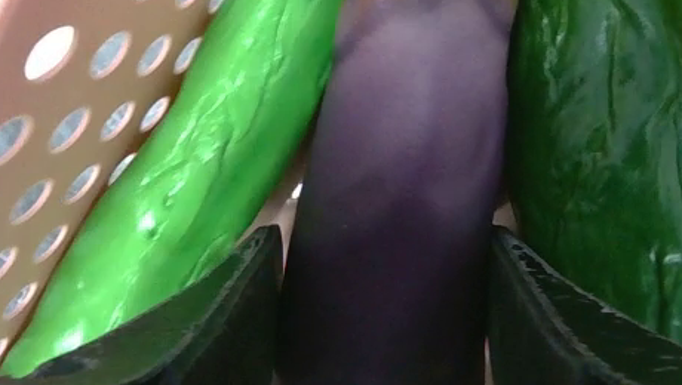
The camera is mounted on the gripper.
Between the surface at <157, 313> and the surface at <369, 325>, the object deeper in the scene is the surface at <369, 325>.
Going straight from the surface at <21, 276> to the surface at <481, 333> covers 0.090 m.
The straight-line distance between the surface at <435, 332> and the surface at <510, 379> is 0.016 m.
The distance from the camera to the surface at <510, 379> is 0.113 m.
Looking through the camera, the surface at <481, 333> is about 0.130 m away.
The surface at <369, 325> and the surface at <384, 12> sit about 0.057 m from each other.
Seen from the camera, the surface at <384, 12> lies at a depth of 0.114 m.
